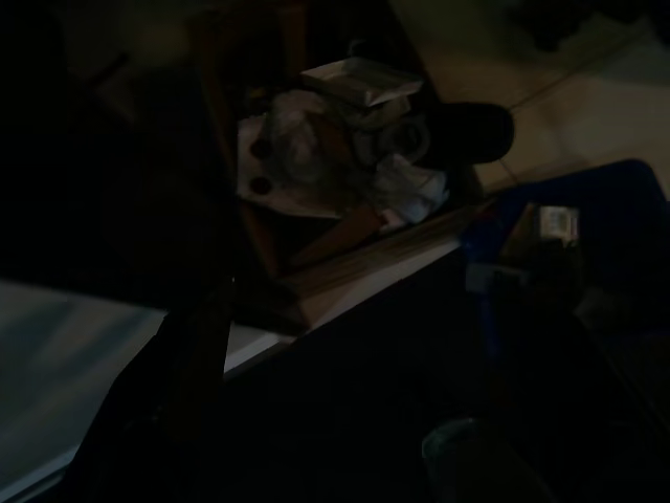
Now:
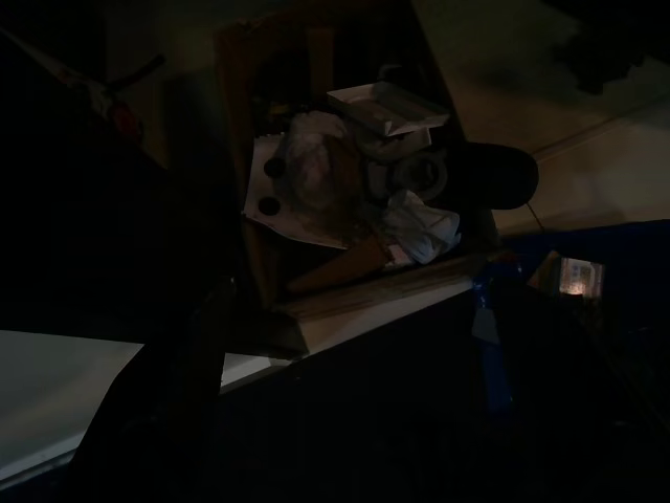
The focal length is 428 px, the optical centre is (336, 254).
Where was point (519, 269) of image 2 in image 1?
[500, 226]
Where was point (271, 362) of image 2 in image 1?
[278, 338]
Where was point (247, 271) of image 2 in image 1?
[248, 251]
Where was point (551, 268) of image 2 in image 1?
[530, 219]
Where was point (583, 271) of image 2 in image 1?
[560, 217]
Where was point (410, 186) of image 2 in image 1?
[396, 150]
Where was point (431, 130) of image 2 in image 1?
[409, 97]
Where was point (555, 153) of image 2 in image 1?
[521, 111]
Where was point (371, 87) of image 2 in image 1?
[342, 63]
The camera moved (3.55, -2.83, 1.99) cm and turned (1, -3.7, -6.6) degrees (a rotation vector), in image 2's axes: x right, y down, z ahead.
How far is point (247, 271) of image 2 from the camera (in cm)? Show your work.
Match in image 1: (248, 251)
Lens distortion: small
With the camera's turn undone = (248, 251) rotated by (-1, 3.7, 6.6) degrees = (277, 250)
Shift in x = 277 - 247 = 30 px
Pixels from centre = 277 - 336 = -59 px
Depth = (focal length × move right - pixels from centre × move ahead) / shift = (428 × 3.55 - (-59) × 1.99) / 30 = (1519.4 - (-117.41)) / 30 = 1636.81 / 30 = 54.6 cm
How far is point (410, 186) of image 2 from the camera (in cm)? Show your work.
Match in image 1: (396, 150)
Lens distortion: small
With the camera's turn undone = (396, 150) rotated by (-1, 3.7, 6.6) degrees = (435, 166)
Shift in x = 435 - 410 = 25 px
Pixels from centre = 435 - 336 = 99 px
Depth = (focal length × move right - pixels from centre × move ahead) / shift = (428 × 3.55 - 99 × 1.99) / 25 = (1519.4 - 197.01) / 25 = 1322.39 / 25 = 52.9 cm
